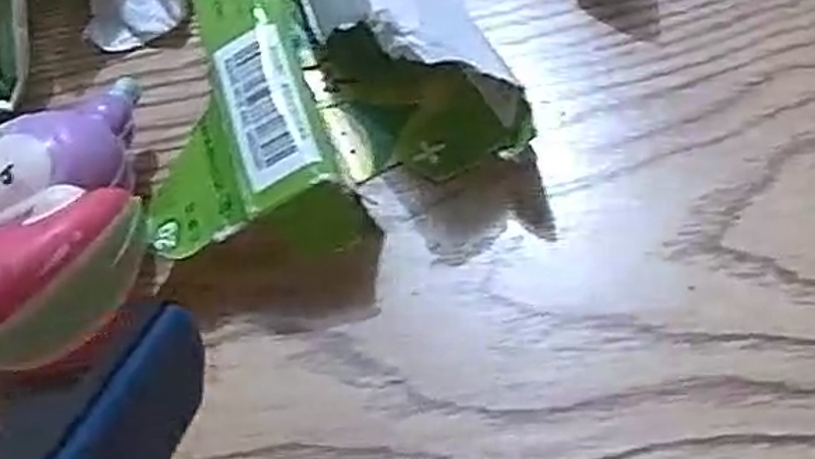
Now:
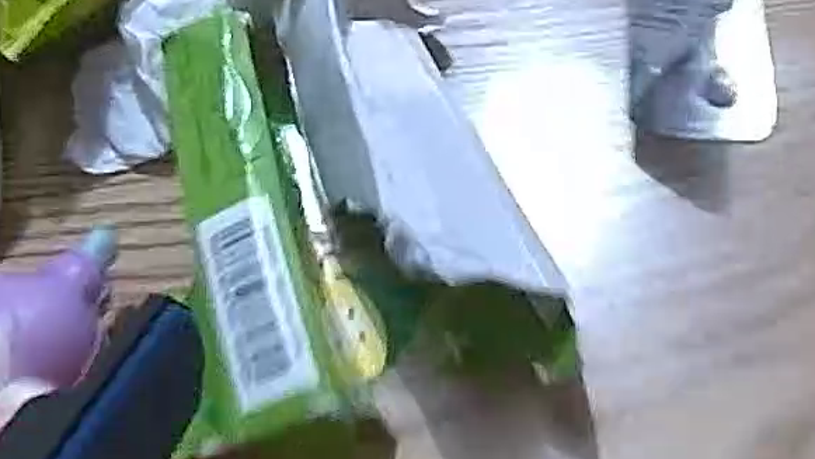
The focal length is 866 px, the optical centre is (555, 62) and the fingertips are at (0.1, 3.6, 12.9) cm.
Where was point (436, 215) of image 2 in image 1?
[417, 19]
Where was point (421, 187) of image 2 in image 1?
out of view
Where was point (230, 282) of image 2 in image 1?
[242, 92]
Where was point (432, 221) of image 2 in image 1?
[413, 21]
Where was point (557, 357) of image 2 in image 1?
[517, 143]
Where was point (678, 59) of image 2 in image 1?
out of view
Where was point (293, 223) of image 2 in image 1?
[294, 54]
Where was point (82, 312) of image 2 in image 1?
[111, 139]
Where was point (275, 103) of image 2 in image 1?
out of view
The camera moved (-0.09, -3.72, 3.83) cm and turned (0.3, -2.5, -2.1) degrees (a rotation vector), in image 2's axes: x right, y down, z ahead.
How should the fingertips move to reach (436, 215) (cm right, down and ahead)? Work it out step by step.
Same point in image 1: (417, 19)
Lens distortion: small
Corrected for the turn = (417, 19) rotated by (-0.3, 2.5, 2.1) degrees = (457, 19)
Parallax in y = 19 − 215 = -196 px
Pixels from centre = 19 − 62 = -43 px
Depth = (focal length × move down − pixels from centre × move ahead) / parallax = (866 × (-3.72) − (-43) × 3.83) / (-196) = (-3221.52 − (-164.69)) / (-196) = -3056.83 / (-196) = 15.6 cm
Right of the camera = (x − centre x) × depth / focal length = (436 − 555) × 15.6 / 866 = -2.1 cm
Down from the camera = (y − centre y) × depth / focal length = (215 − 62) × 15.6 / 866 = 2.8 cm
Offset = (right, down, depth) − fingertips = (-2.1, 2.8, 15.6) − (0.1, 3.6, 12.9) = (-2.2, -0.8, 2.7) cm
Between the fingers? no
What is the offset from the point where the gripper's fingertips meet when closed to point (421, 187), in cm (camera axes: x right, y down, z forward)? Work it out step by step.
Same point in image 1: out of view, so can't triangulate
Depth ≈ 15.3 cm
Right of the camera = (x − centre x) × depth / focal length = (421 − 555) × 15.3 / 866 = -2.4 cm
Down from the camera = (y − centre y) × depth / focal length = (187 − 62) × 15.3 / 866 = 2.2 cm
Offset = (right, down, depth) − fingertips = (-2.4, 2.2, 15.3) − (0.1, 3.6, 12.9) = (-2.5, -1.4, 2.4) cm
Between the fingers? no
